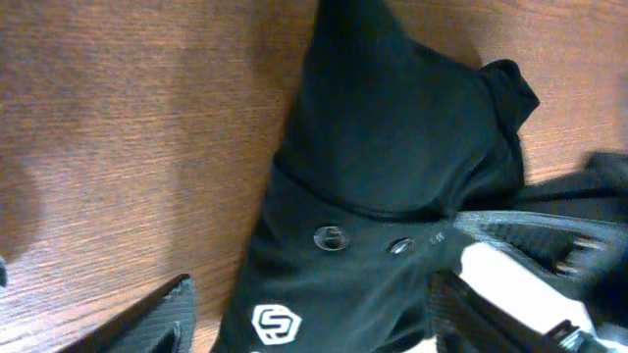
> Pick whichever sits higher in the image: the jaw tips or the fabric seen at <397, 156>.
the fabric seen at <397, 156>
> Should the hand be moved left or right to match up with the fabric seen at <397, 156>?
right
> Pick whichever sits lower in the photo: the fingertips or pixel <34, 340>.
pixel <34, 340>
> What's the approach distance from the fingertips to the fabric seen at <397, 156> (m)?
0.073
